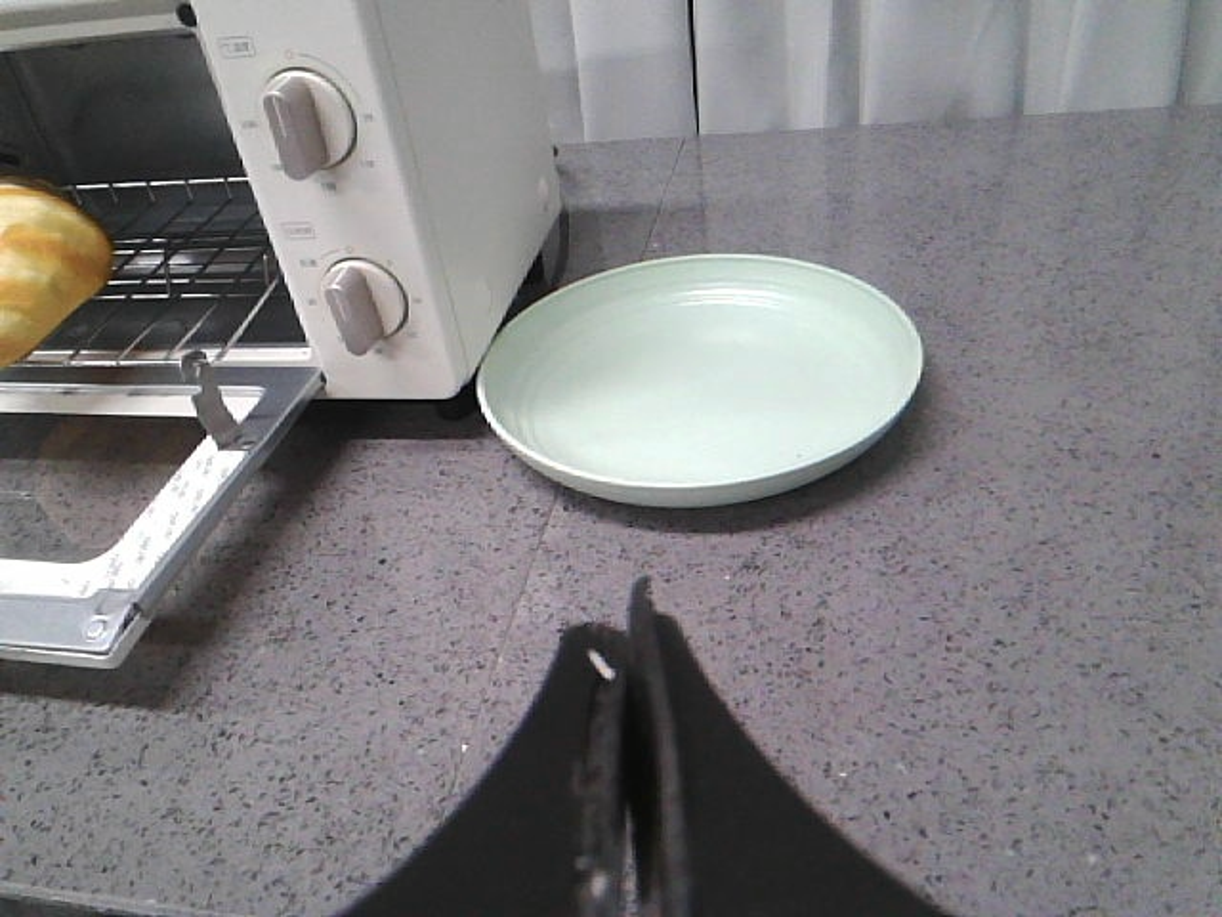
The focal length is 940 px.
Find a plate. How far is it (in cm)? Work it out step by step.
Position in the image: (697, 381)
Endpoints: (478, 380), (917, 380)
Span in the image = 917 - 478 = 439 px
Actual span ≈ 18.7 cm
Depth = focal length * actual span / span in the image = 940 * 18.7 / 439 = 40.0 cm
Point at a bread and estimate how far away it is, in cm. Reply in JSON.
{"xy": [52, 249], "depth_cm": 39.6}
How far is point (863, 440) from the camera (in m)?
0.354
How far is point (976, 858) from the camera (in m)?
0.249
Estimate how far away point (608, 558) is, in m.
0.358
